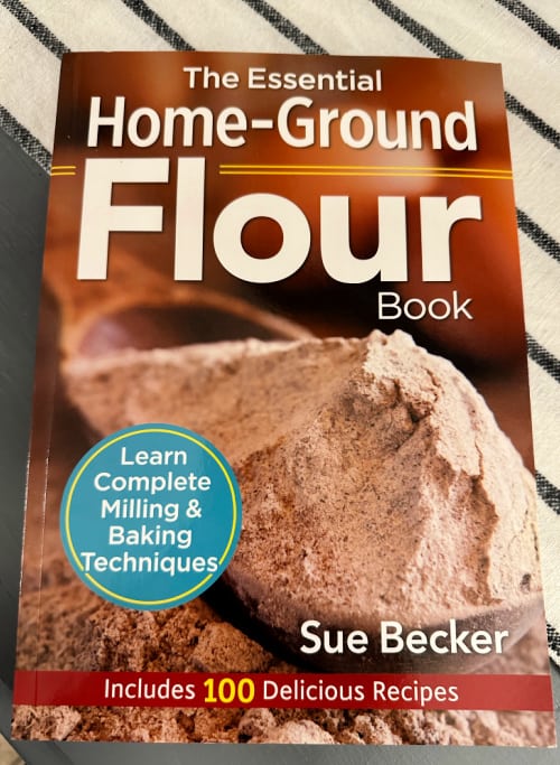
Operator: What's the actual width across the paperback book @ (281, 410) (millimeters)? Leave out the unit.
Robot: 180
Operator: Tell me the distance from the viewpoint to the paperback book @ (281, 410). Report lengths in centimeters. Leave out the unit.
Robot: 40.0
